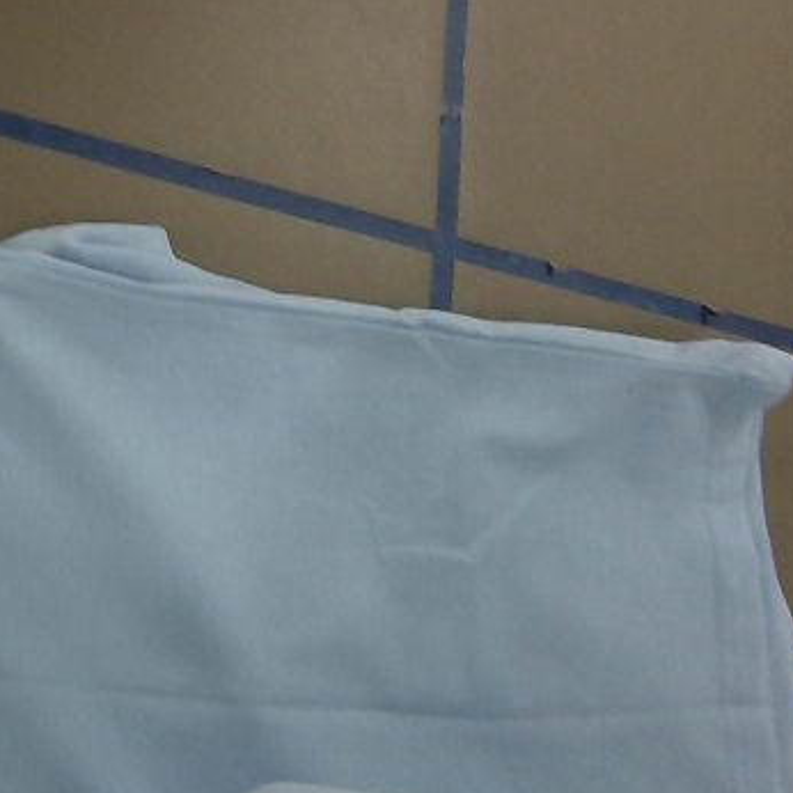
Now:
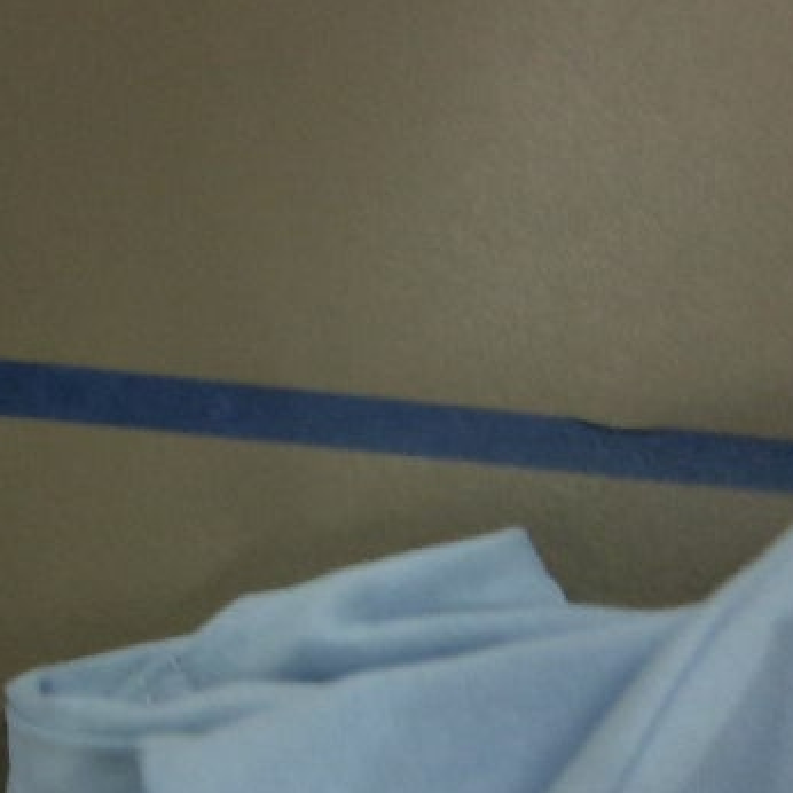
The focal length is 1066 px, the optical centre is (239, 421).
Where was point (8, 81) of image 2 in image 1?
out of view
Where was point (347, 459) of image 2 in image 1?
[97, 167]
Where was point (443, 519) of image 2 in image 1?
[137, 201]
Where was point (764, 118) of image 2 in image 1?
[324, 47]
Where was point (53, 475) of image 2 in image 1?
out of view
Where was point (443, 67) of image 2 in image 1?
out of view
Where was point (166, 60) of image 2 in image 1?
out of view
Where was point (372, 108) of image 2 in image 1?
[133, 5]
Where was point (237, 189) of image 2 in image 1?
[60, 32]
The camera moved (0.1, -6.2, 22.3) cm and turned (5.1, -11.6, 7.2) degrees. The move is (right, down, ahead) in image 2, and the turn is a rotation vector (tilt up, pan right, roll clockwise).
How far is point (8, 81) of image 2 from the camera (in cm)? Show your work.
Same point in image 1: out of view, so can't triangulate
Depth by eye ~ 20.2 cm
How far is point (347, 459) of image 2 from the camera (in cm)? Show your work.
Same point in image 1: (97, 167)
Lens distortion: small
Corrected for the turn = (97, 167) rotated by (-5.1, 11.6, -7.2) degrees = (290, 273)
Parallax in y = 273 - 459 = -186 px
Pixels from centre = 273 - 421 = -148 px
Depth = (focal length * move down - pixels from centre * move ahead) / parallax = (1066 * (-6.2) - (-148) * 22.3) / (-186) = (-6609.2 - (-3300.4)) / (-186) = -3308.8 / (-186) = 17.8 cm
